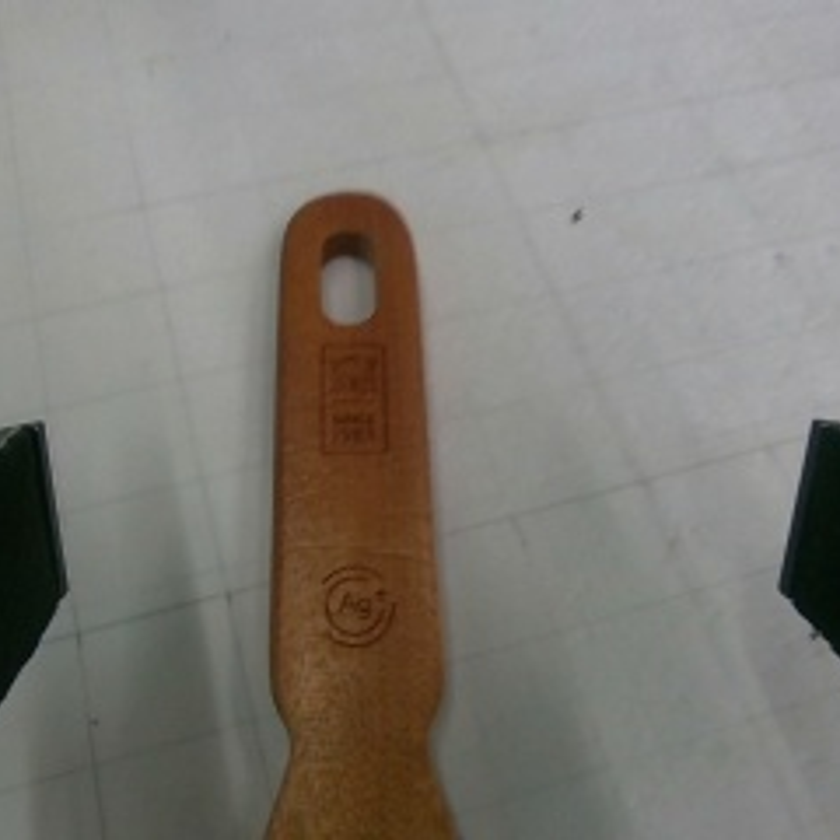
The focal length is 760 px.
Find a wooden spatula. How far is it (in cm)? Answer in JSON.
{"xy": [358, 635], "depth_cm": 10.9}
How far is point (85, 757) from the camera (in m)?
0.11
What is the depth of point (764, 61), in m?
0.17
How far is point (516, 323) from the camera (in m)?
0.14
